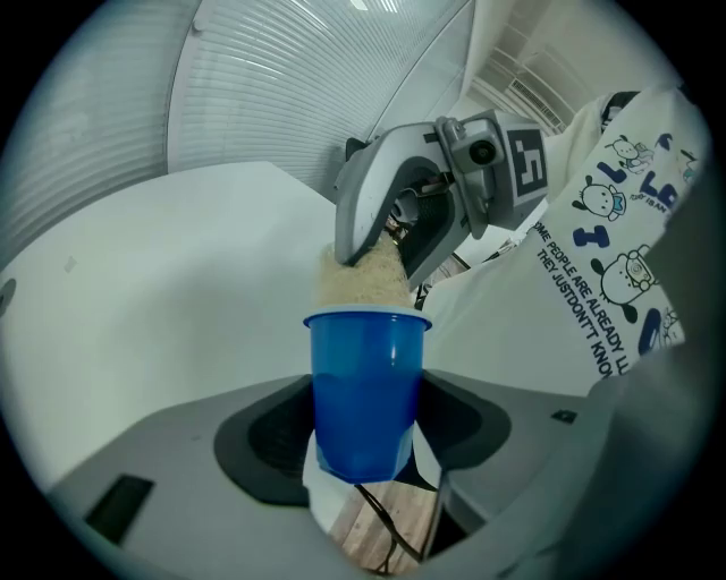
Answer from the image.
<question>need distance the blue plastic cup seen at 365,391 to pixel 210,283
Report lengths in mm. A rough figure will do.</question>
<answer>~206 millimeters</answer>
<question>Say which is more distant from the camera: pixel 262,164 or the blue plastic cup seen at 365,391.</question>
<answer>pixel 262,164</answer>
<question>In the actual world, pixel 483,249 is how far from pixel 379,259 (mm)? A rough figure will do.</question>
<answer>~3058 millimeters</answer>
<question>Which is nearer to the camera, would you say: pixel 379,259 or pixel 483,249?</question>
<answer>pixel 379,259</answer>
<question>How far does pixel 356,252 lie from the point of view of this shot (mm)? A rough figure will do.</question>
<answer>~89 millimeters</answer>
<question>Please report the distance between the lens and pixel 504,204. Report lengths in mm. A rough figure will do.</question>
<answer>~105 millimeters</answer>
